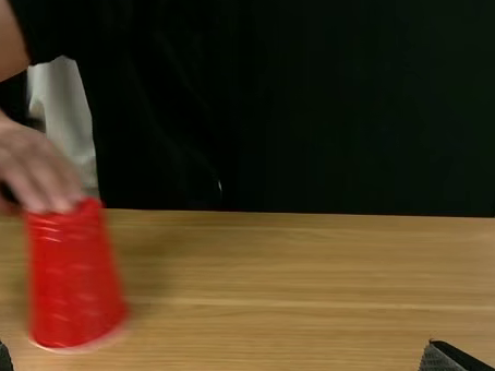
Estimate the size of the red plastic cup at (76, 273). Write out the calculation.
True size: about 12.2 cm
Edge pixels: (74, 211), (79, 350)
Apparent size = sqrt((79 - 74)^2 + (350 - 211)^2) = 139 px
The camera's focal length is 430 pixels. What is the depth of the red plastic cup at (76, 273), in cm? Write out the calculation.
Depth = focal length * true size / apparent size = 430 * 12.2 / 139 = 37.7 cm
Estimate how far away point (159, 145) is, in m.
0.64
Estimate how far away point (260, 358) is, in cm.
35.6
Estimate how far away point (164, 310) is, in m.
0.42
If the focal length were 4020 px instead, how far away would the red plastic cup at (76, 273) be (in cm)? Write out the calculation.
Depth = focal length * true size / apparent size = 4020 * 12.2 / 139 = 352.8 cm
